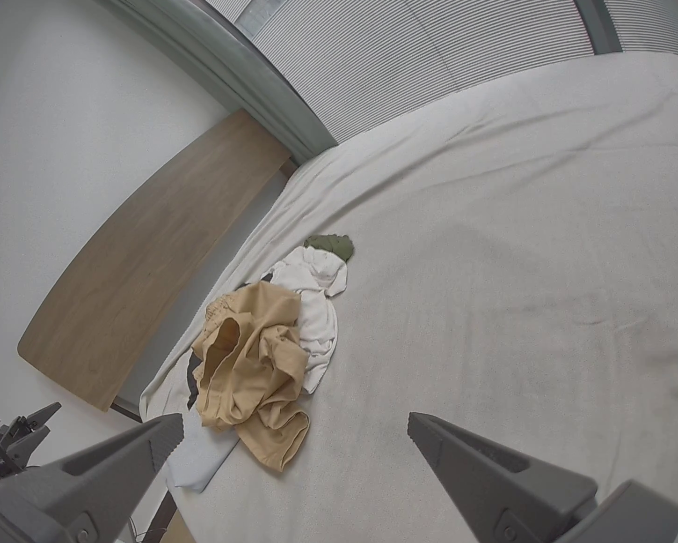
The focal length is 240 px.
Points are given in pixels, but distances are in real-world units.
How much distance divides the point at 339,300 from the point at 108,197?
0.970 m

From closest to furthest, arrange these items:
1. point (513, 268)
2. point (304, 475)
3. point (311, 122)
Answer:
point (304, 475) → point (513, 268) → point (311, 122)

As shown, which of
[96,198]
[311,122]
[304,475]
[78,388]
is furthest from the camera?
[311,122]

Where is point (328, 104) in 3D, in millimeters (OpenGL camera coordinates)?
(-27, 860, -1135)

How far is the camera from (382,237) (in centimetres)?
46.4

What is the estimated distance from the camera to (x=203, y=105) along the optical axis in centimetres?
103.8

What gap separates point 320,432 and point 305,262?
318 mm

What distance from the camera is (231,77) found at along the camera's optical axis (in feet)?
3.113

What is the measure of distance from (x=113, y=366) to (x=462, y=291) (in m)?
0.992

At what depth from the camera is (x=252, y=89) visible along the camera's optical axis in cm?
99.1

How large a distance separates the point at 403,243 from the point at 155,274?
83.5 cm

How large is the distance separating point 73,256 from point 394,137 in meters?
1.207

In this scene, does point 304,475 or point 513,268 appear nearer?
point 304,475

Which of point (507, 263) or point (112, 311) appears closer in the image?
point (507, 263)

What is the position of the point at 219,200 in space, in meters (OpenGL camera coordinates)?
(-0.511, 0.321, -0.965)

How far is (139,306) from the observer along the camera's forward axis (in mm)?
666

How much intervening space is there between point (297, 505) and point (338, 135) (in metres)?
1.455

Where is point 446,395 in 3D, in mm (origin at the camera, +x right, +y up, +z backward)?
(115, -123, -225)

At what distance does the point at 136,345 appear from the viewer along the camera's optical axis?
0.634 meters

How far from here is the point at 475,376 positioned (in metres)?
0.222

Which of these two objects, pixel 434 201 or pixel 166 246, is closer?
pixel 434 201

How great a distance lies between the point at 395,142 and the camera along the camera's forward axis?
0.756m

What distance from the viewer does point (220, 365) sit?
0.311 m
